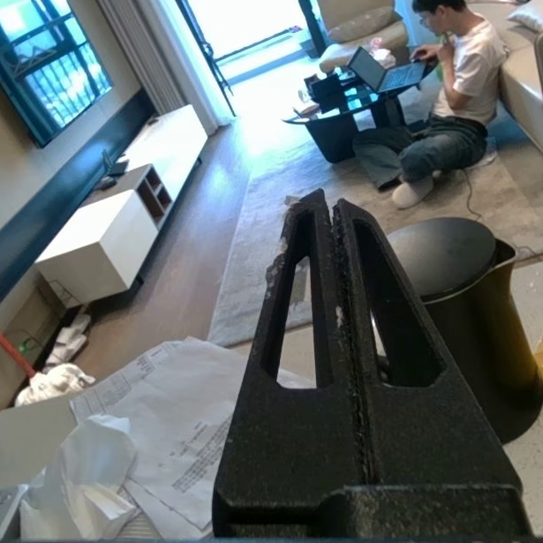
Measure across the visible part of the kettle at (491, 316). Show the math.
Actual span ≈ 20.5 cm
Edge pixels: (436, 218), (541, 405)
Span in pixels = sqrt((541 - 436)^2 + (405 - 218)^2) = 214 px
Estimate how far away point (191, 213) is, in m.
3.82
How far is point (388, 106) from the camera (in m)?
3.10
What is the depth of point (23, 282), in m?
2.84
